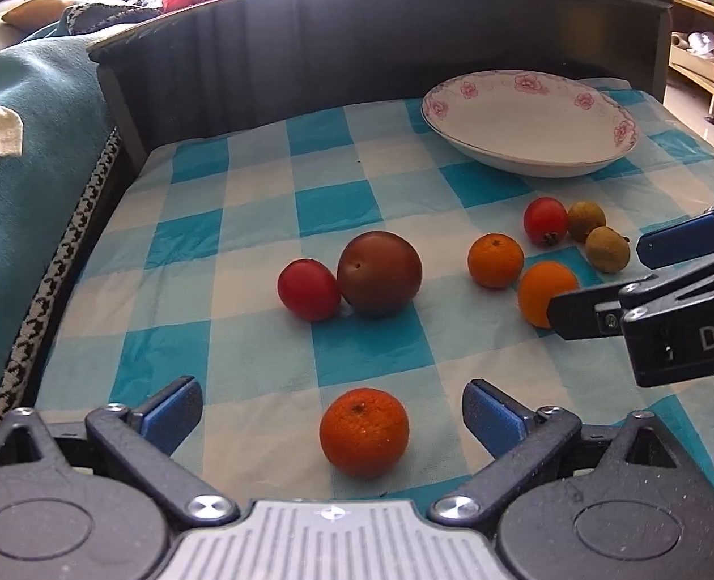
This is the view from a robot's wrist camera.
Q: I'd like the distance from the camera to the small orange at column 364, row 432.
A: 14.6 cm
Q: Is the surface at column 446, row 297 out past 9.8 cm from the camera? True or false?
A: true
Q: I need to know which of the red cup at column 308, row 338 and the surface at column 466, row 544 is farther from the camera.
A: not visible
